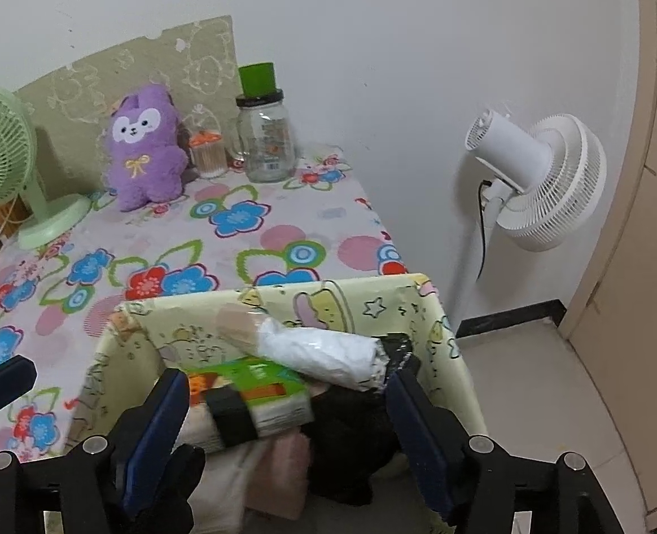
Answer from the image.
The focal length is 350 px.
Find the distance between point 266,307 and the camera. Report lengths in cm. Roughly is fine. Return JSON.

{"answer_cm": 20}

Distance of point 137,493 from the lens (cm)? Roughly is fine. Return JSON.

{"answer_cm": 6}

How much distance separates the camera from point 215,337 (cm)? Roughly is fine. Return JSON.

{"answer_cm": 21}

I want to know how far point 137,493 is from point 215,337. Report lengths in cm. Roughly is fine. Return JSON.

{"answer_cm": 15}

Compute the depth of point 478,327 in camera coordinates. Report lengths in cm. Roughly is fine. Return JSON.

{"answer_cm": 117}

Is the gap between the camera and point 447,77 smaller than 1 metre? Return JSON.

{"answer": true}

